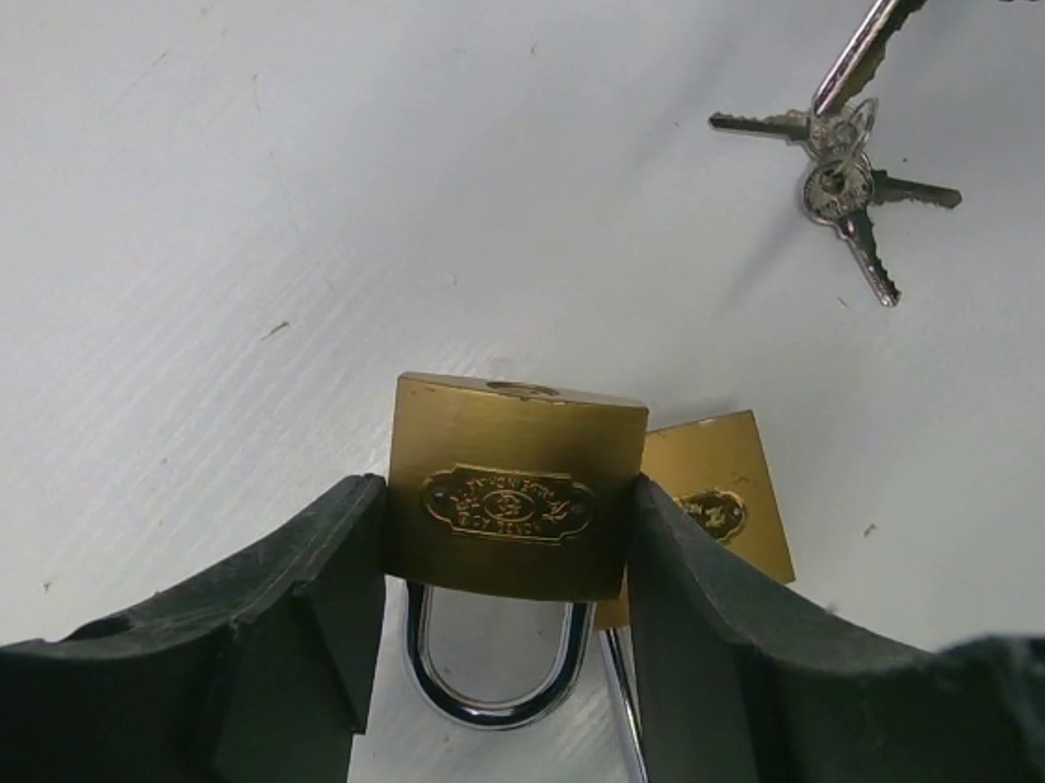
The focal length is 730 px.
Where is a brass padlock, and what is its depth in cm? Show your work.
Position in the image: (513, 477)
Endpoints: (387, 476), (629, 503)
Size in the image = √((629 - 387)² + (503 - 476)²) = 244 px
Physical size ≈ 4.6 cm
Distance = focal length × physical size / size in the image = 730 × 4.6 / 244 = 13.8 cm
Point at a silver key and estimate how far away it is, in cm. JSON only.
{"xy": [839, 190], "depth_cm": 20.1}
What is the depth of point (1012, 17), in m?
0.212
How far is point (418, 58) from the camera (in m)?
0.209
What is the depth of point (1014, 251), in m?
0.204
